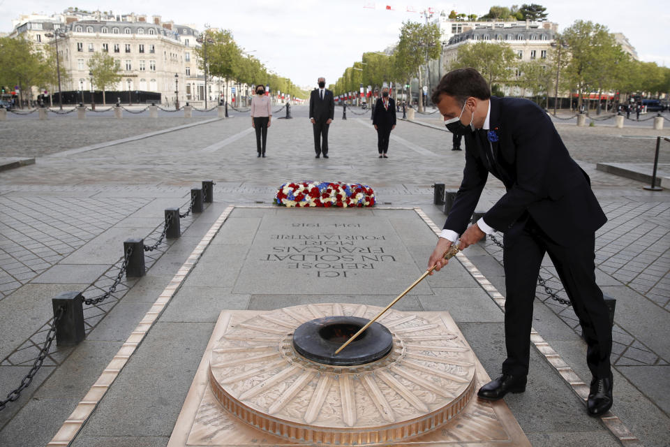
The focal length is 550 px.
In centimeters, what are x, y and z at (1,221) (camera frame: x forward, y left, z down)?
(742, 454, -2)

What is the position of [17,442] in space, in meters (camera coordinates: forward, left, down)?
(2.69, 1.56, 1.08)

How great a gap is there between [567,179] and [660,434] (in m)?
1.40

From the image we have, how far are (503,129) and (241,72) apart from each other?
66254 mm

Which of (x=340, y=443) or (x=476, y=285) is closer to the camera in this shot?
(x=340, y=443)

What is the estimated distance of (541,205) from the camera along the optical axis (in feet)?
9.10

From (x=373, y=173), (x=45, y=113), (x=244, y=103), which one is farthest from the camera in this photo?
(x=244, y=103)

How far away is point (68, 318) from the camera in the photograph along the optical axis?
3711mm

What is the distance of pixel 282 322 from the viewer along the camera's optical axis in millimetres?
3688

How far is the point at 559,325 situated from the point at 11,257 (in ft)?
17.9

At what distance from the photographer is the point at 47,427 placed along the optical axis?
282 centimetres

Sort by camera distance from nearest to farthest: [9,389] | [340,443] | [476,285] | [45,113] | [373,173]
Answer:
[340,443] < [9,389] < [476,285] < [373,173] < [45,113]

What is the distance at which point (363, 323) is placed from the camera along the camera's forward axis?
11.1ft

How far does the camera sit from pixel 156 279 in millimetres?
5168

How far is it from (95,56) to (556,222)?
78314 millimetres

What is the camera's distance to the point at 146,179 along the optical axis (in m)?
11.2

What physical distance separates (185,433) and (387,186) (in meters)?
8.51

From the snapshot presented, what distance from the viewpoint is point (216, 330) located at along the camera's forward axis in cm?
382

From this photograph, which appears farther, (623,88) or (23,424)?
(623,88)

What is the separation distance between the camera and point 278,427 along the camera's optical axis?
2.59m

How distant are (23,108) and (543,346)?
66.0 m

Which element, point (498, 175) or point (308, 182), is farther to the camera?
point (308, 182)

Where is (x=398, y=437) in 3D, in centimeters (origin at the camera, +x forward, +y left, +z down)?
(257, -30, 101)
